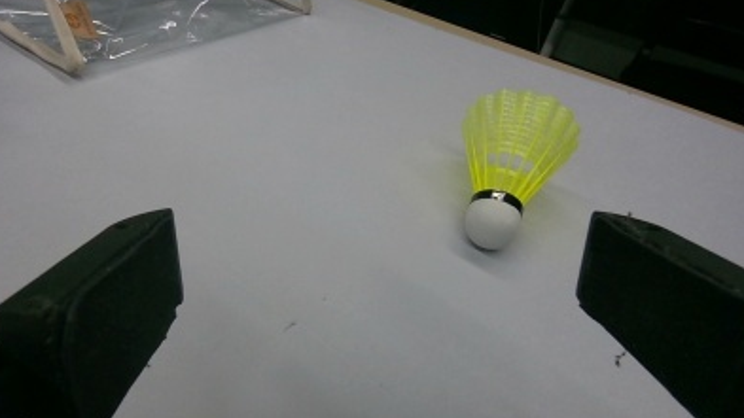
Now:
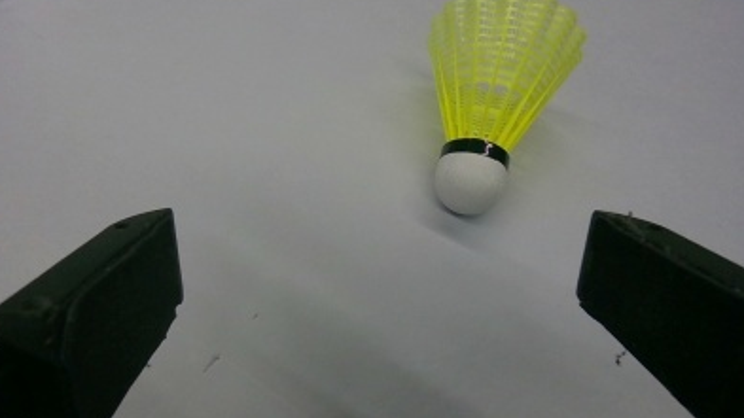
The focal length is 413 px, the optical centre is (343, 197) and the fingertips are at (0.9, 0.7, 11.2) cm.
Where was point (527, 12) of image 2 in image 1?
[538, 107]
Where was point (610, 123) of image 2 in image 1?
[602, 202]
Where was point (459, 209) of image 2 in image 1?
[482, 242]
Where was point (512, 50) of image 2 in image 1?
[526, 131]
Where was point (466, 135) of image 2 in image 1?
[491, 187]
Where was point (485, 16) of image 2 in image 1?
[507, 107]
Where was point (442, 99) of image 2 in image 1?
[472, 163]
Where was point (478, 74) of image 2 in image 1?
[501, 146]
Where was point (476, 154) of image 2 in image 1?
[498, 200]
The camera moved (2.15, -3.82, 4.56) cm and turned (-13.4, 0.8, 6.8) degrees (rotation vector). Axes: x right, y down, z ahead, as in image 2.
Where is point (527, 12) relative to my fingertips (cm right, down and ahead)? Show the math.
Match in image 1: (538, 107)
Lens distortion: small
Corrected for the turn = (538, 107) rotated by (13.4, -0.8, -6.8) degrees = (529, -26)
Parallax in y = -26 - 12 = -38 px
Pixels from centre = -26 - 197 = -223 px
Depth = (focal length · move down - pixels from centre · move ahead) / parallax = (413 · (-3.82) - (-223) · 4.56) / (-38) = (-1577.66 - (-1016.88)) / (-38) = -560.78 / (-38) = 14.8 cm
Right of the camera = (x - centre x) · depth / focal length = (527 - 343) · 14.8 / 413 = 6.6 cm
Down from the camera = (y - centre y) · depth / focal length = (12 - 197) · 14.8 / 413 = -6.6 cm
From the fingertips = (right, down, depth) - fingertips = (6.6, -6.6, 14.8) - (0.9, 0.7, 11.2) = (5.7, -7.3, 3.6) cm
Would closing now pinch that exact spot? no
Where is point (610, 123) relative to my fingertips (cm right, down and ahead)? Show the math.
Match in image 1: (602, 202)
Lens distortion: small
Corrected for the turn = (602, 202) rotated by (13.4, -0.8, -6.8) degrees = (596, 73)
Parallax in y = 73 - 123 = -50 px
Pixels from centre = 73 - 197 = -124 px
Depth = (focal length · move down - pixels from centre · move ahead) / parallax = (413 · (-3.82) - (-124) · 4.56) / (-50) = (-1577.66 - (-565.44)) / (-50) = -1012.22 / (-50) = 20.2 cm
Right of the camera = (x - centre x) · depth / focal length = (610 - 343) · 20.2 / 413 = 13.1 cm
Down from the camera = (y - centre y) · depth / focal length = (123 - 197) · 20.2 / 413 = -3.6 cm
From the fingertips = (right, down, depth) - fingertips = (13.1, -3.6, 20.2) - (0.9, 0.7, 11.2) = (12.2, -4.3, 9.0) cm
Would closing now pinch that exact spot? no
